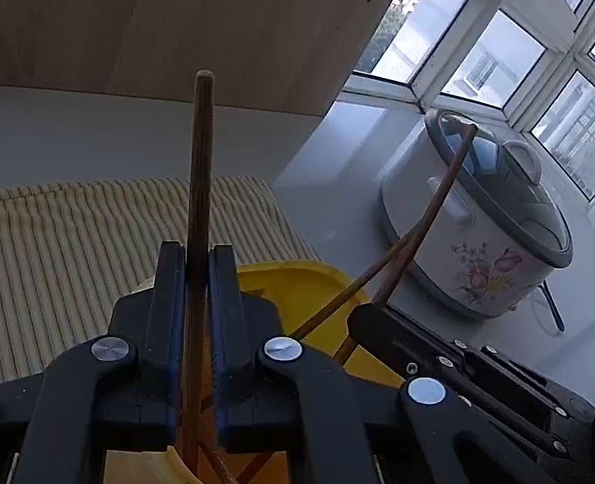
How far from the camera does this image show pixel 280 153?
0.602 meters

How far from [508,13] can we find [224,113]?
0.871m

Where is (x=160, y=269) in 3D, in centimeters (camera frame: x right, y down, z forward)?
(-3.1, 0.7, 10.5)

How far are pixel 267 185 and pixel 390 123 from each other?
0.459 meters

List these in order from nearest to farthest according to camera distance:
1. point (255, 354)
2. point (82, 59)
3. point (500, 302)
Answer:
point (255, 354), point (82, 59), point (500, 302)

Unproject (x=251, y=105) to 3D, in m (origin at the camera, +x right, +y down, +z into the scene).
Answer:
(-0.063, -0.191, 0.633)

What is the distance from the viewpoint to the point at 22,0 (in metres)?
0.337

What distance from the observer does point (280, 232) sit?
49.4 centimetres

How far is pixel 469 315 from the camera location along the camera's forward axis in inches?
21.93

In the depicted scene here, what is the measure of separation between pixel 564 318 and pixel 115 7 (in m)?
0.909

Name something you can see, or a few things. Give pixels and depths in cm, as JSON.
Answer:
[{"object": "counter", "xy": [39, 146], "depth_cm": 38.3}, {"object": "dark brown wooden chopstick", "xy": [201, 160], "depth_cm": 11.8}, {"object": "yellow plastic tub", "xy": [311, 277], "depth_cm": 26.6}]

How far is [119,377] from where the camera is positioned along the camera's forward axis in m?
0.076

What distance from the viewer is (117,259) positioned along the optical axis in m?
0.356

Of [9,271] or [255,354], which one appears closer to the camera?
[255,354]

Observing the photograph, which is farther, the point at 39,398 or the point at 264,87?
the point at 264,87

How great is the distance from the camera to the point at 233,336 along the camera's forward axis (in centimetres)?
8.8

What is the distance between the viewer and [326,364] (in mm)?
83

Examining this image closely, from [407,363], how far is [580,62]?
170.7cm
